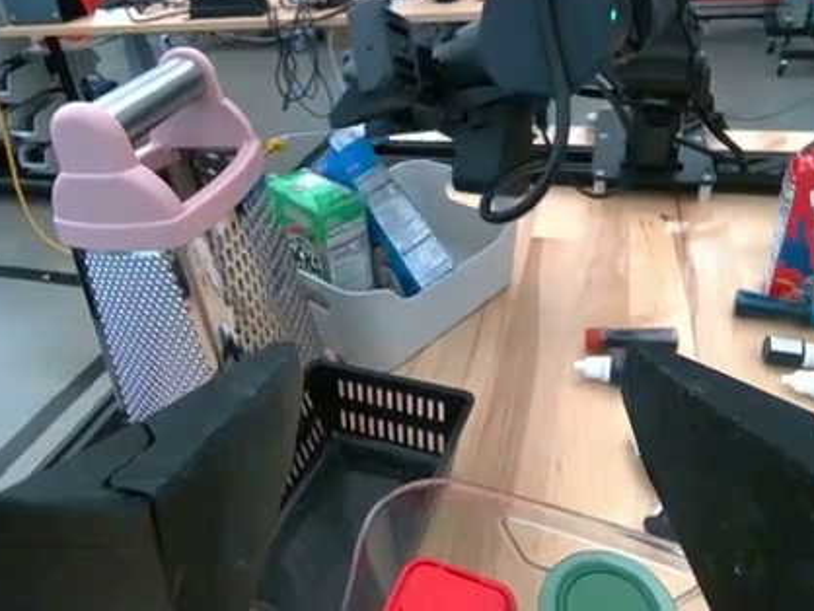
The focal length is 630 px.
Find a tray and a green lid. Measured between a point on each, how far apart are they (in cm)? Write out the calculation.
Tray: at (380, 425), depth ≈ 40.9 cm
Green lid: at (596, 580), depth ≈ 21.9 cm
Difference across the image ≈ 8.5 cm
Depth difference = 40.9 - 21.9 = 19.0 cm
Distance = √(difference across the image² + depth difference²) = √(8.5² + 19.0²) = 20.8 cm
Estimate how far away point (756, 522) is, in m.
0.07
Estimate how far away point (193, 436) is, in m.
0.07
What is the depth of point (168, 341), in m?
0.33
